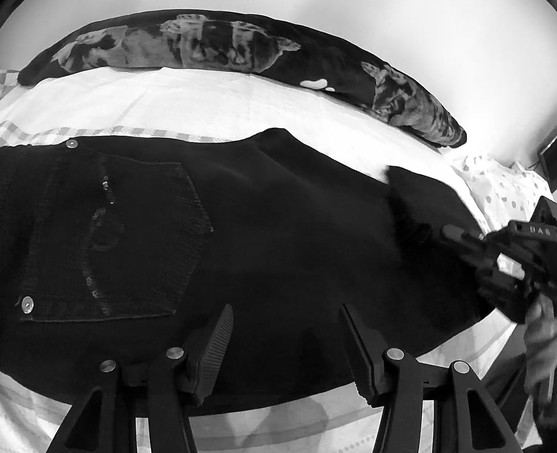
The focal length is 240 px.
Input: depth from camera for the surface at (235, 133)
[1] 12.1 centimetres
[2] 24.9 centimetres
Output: 2
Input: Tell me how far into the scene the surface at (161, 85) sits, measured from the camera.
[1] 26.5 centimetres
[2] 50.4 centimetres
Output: 1
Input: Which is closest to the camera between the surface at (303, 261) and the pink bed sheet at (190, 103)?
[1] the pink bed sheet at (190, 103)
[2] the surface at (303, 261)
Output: 2
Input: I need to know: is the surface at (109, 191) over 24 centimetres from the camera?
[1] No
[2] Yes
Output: 1
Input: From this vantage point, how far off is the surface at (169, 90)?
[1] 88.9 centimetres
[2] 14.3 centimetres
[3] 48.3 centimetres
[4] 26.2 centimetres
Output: 4
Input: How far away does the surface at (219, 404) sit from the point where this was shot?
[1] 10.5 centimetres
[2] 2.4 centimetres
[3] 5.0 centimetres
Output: 1
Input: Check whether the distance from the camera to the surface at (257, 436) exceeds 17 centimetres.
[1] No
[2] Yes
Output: 1
